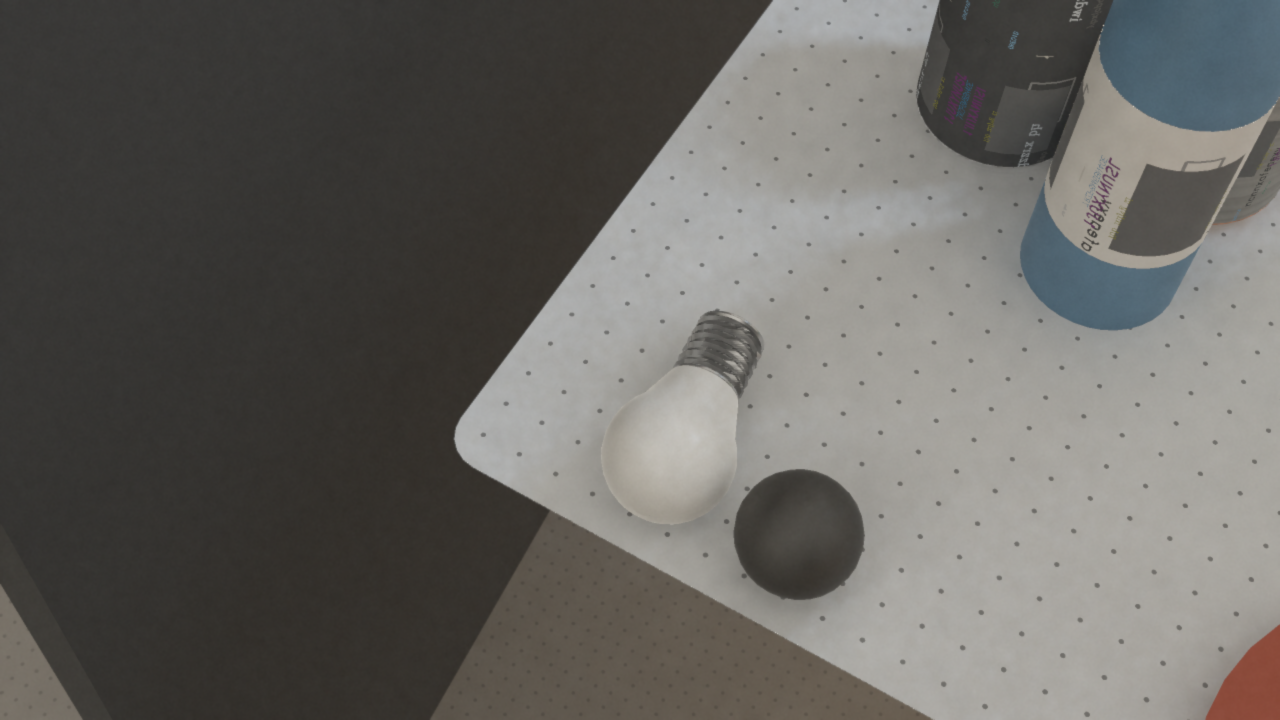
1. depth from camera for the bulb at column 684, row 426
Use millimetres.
581 millimeters
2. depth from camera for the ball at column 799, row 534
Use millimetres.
567 millimeters
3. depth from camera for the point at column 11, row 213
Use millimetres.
497 millimeters
